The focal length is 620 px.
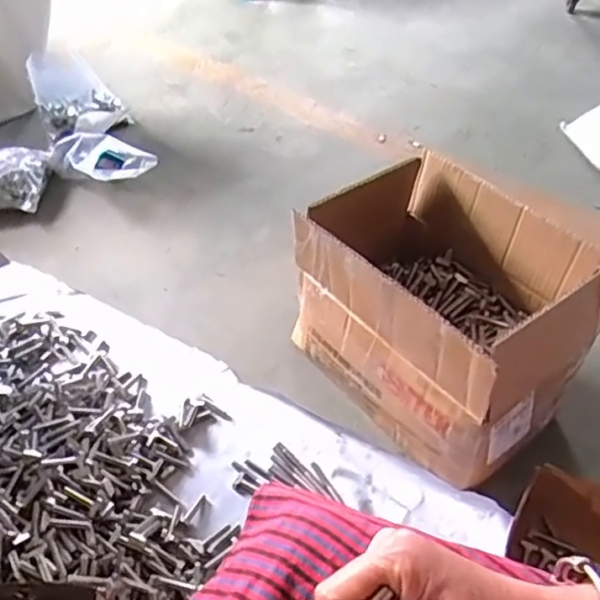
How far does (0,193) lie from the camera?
4.031ft

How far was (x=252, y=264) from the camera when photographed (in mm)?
1135

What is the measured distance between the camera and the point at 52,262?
116.2 centimetres

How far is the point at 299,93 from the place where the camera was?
60.38 inches

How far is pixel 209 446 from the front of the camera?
860 mm

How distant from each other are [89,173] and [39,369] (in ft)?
1.553

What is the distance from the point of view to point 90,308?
41.38 inches

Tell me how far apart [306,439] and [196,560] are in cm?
21.8

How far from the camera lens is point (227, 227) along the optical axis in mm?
1206

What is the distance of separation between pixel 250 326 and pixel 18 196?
584 mm

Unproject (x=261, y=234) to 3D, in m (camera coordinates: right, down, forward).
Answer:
(-0.074, -0.125, 1.196)

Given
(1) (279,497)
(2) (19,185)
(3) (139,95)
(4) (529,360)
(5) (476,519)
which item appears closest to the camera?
(1) (279,497)

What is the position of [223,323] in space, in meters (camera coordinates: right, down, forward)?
(-0.128, 0.041, 1.037)

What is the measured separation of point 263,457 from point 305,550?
1.503ft

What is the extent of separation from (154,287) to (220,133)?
0.571m

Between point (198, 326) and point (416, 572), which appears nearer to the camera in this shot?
point (416, 572)

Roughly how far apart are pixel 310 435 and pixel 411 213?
0.374 m

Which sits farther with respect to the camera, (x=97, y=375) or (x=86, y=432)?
(x=97, y=375)

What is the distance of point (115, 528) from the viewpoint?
28.66 inches

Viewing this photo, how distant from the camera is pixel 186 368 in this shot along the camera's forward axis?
0.957m

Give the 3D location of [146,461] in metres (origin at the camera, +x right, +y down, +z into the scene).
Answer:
(-0.207, 0.218, 0.822)

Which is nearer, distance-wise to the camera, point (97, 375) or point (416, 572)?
point (416, 572)

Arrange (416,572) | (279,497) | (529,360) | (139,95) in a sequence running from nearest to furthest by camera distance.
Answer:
(416,572), (279,497), (529,360), (139,95)
